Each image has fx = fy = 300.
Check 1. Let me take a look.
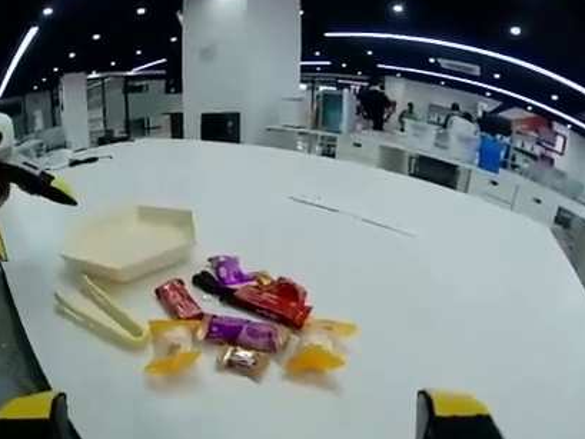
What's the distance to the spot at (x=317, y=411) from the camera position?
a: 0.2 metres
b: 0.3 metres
a

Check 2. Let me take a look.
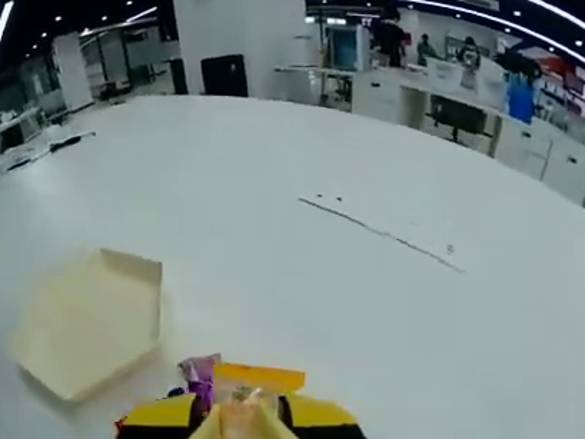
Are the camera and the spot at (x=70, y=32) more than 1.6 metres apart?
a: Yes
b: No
a

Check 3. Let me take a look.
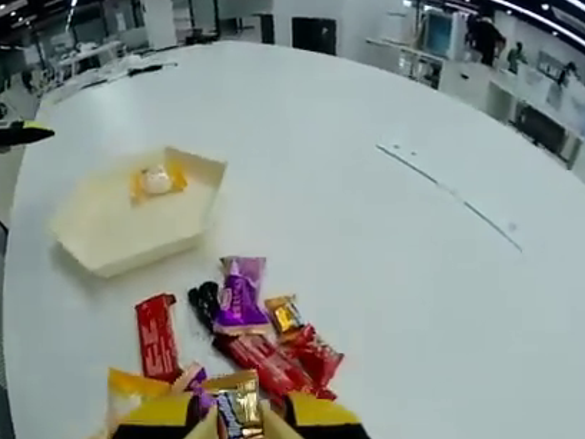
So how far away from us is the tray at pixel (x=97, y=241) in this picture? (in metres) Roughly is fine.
0.3 metres

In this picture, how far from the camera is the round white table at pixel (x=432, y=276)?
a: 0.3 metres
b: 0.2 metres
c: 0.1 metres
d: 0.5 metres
a

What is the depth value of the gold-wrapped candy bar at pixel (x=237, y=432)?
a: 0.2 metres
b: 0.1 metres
b

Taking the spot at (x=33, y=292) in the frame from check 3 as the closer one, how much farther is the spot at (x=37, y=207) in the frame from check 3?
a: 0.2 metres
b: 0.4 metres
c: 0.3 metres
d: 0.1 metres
d

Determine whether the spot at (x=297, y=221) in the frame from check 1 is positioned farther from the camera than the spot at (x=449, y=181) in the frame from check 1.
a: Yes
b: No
b

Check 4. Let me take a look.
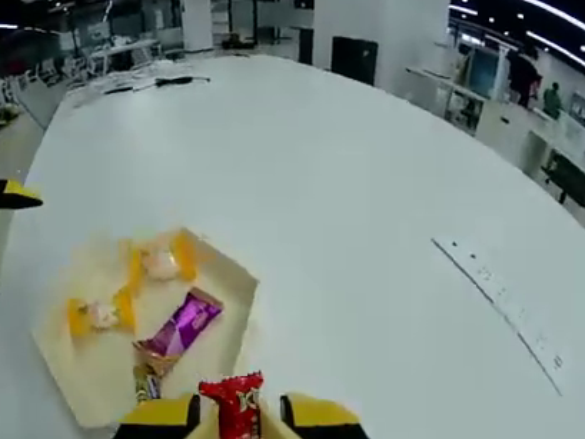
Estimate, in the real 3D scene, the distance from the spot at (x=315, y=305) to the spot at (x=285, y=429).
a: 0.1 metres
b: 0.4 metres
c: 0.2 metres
c

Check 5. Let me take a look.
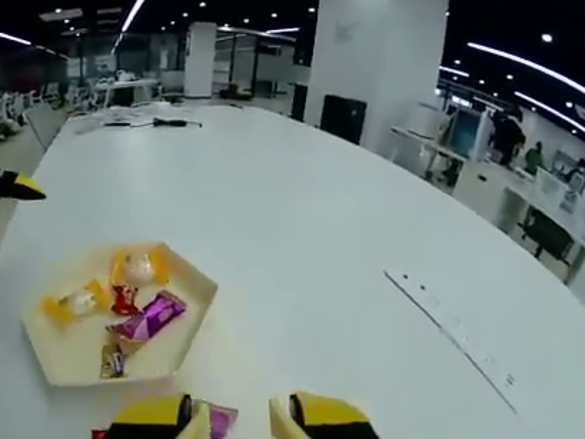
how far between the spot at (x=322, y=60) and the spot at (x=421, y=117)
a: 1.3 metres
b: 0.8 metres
a

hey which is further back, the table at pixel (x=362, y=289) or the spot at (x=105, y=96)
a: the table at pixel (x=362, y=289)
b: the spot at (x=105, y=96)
b

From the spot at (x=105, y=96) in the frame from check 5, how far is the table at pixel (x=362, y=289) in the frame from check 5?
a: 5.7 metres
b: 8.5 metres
a

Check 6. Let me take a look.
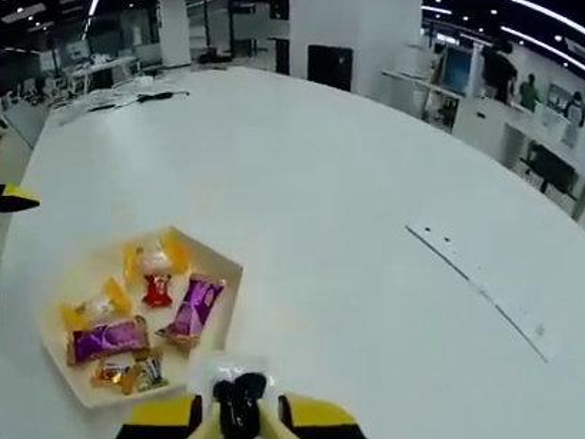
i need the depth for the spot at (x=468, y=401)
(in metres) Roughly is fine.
0.2 metres

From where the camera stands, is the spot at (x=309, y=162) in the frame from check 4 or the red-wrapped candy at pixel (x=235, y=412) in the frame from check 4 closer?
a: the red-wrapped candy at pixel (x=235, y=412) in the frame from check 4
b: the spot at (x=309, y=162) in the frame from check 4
a

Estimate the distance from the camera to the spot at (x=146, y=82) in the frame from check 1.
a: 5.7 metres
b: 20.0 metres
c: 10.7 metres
a

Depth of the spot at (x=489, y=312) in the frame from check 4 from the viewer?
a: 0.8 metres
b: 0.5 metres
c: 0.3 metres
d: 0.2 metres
c

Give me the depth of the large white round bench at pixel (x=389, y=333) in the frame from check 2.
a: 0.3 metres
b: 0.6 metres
a

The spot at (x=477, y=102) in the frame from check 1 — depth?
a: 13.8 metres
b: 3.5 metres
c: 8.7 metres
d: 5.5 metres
d

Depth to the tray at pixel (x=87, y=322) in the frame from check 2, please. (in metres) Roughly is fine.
0.3 metres

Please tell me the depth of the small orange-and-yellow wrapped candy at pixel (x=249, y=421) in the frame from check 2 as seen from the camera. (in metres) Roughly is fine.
0.1 metres

